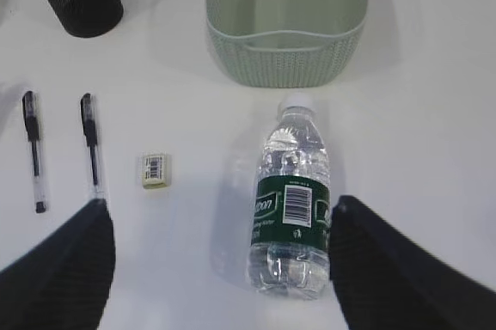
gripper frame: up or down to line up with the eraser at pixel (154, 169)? Down
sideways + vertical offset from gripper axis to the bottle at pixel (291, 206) Right by 58 mm, down by 118 mm
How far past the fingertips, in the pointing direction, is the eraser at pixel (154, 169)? 248 mm
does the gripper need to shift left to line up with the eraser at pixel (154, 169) Yes
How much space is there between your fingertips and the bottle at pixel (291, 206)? 209 mm
